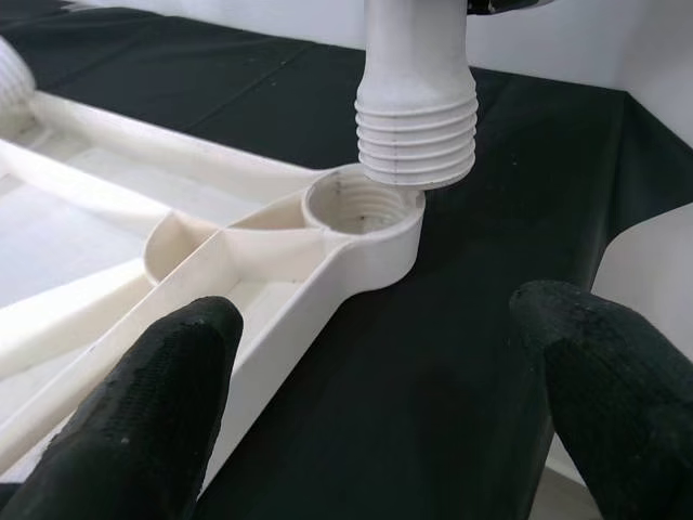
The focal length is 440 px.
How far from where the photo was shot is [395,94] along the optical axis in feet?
0.654

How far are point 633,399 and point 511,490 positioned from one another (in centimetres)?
14.2

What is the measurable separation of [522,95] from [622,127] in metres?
0.098

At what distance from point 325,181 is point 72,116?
0.293 meters

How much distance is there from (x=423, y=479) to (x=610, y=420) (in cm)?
13.5

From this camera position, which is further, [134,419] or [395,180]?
[395,180]

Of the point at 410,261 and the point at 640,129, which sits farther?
the point at 640,129

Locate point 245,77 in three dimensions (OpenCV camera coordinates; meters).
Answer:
(-0.126, -0.215, 0.520)

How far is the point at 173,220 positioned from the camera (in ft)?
0.845

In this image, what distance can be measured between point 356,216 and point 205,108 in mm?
271

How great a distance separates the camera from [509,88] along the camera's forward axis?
0.463 metres

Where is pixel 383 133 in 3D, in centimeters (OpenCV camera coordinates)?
(1.5, -5.9, 20.9)

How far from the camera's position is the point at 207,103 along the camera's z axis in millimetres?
469

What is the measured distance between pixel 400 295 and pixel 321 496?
11.4 cm

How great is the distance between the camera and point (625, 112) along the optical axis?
0.423m

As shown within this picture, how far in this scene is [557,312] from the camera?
0.277 ft

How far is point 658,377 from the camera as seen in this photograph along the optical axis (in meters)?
0.064

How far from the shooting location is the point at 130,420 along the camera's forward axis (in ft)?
0.204

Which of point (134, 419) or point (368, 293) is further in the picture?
point (368, 293)

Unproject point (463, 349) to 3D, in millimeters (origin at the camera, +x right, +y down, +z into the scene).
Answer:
(58, 46, 229)

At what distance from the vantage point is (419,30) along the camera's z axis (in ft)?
0.616

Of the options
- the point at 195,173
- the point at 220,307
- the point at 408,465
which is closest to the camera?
the point at 220,307

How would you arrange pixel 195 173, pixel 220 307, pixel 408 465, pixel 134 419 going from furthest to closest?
pixel 195 173 → pixel 408 465 → pixel 220 307 → pixel 134 419
